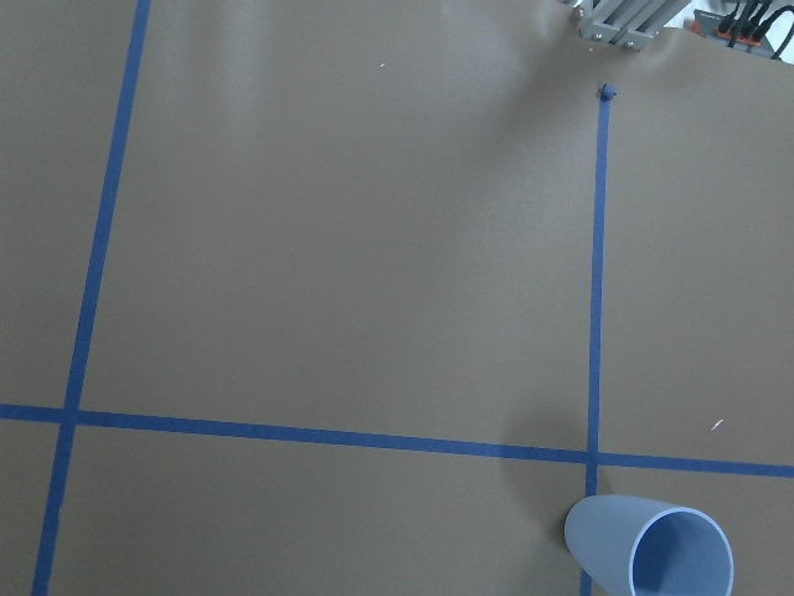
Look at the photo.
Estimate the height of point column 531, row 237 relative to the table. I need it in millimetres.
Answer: Its height is 0mm.
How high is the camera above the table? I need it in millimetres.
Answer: It's 444mm up.
